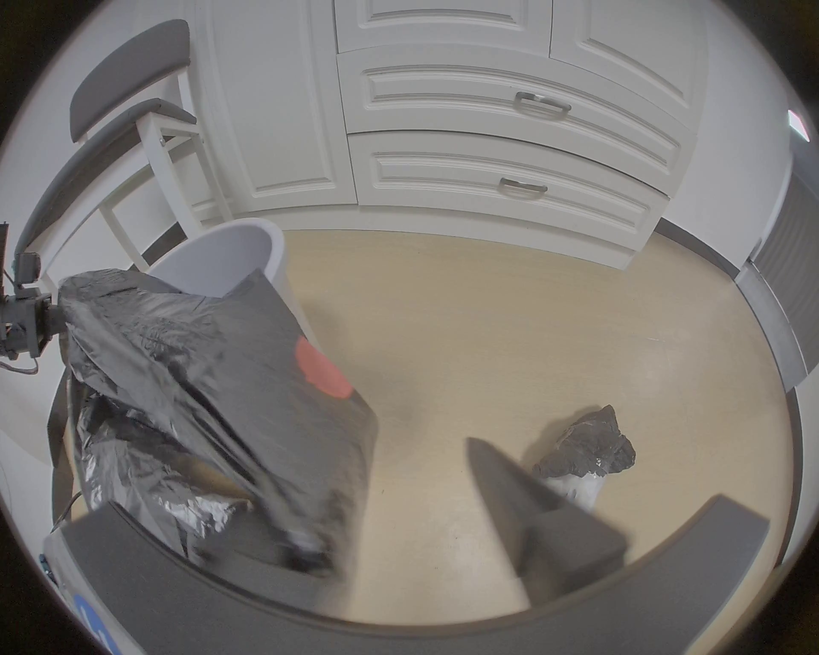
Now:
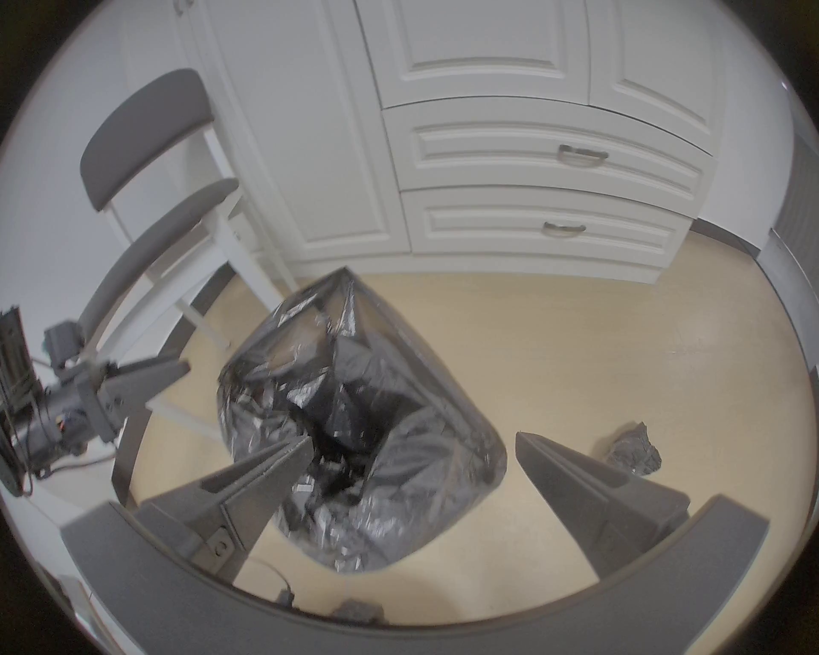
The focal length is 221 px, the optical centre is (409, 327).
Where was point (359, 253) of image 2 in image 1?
[305, 204]
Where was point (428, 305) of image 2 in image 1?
[366, 259]
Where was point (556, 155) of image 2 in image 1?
[513, 103]
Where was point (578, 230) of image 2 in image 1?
[539, 191]
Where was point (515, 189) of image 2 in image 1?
[469, 137]
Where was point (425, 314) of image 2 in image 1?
[360, 267]
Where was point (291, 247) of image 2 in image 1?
[241, 196]
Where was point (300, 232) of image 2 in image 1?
[250, 179]
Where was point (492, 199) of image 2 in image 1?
[443, 147]
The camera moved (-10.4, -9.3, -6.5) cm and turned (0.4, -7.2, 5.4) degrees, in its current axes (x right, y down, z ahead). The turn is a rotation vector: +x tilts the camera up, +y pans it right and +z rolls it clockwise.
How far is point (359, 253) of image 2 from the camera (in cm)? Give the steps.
In image 1: (305, 204)
Lens distortion: too large to triangulate
Estimated depth ≈ 65.2 cm
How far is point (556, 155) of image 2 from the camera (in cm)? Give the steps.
In image 1: (513, 103)
Lens distortion: too large to triangulate
Estimated depth ≈ 31.9 cm
